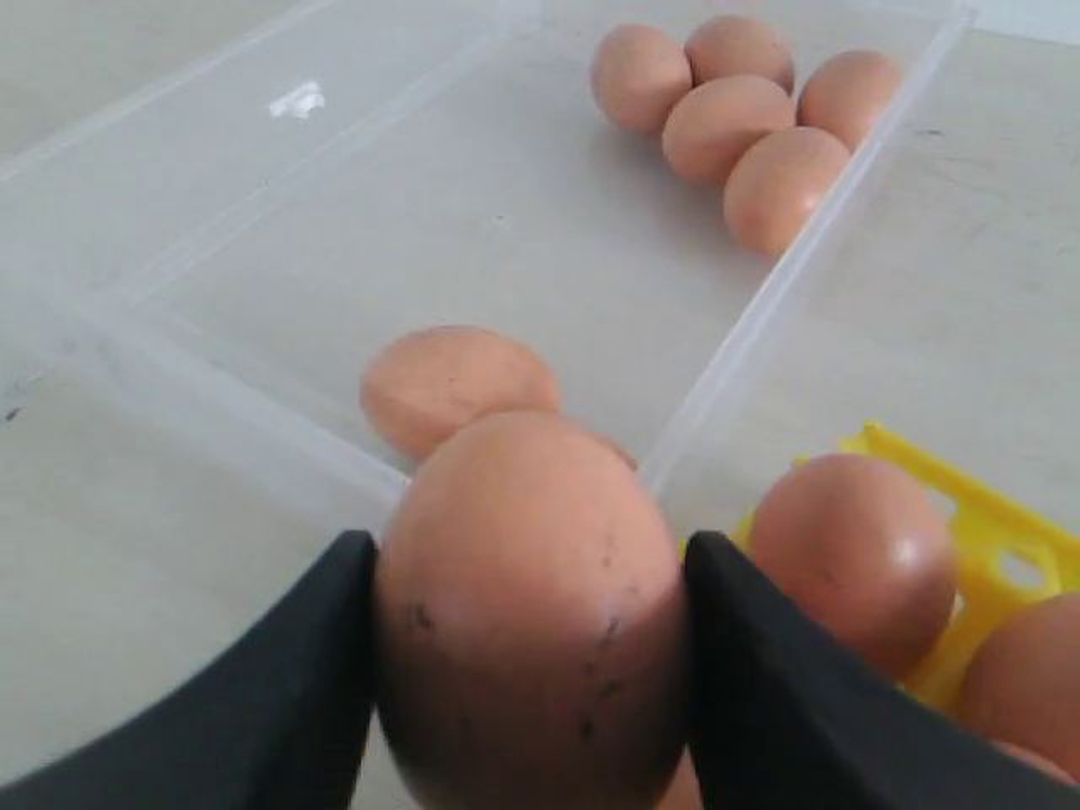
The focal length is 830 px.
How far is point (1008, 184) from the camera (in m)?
0.358
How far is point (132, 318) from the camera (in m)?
0.327
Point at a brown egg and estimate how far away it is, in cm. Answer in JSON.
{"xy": [534, 623], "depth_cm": 9.1}
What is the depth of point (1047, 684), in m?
0.141
